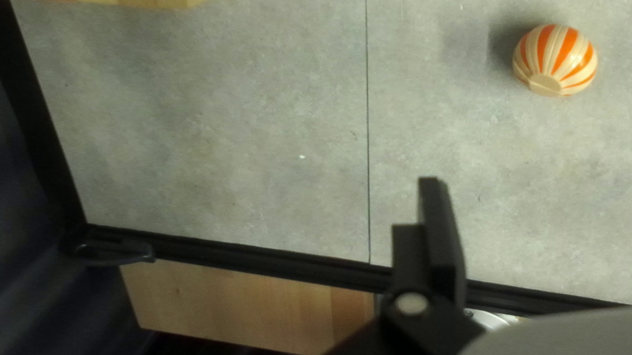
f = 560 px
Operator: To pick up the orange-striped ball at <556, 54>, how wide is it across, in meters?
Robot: 0.054 meters
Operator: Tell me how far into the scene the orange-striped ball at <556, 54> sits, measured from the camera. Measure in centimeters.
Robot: 36.1 centimeters
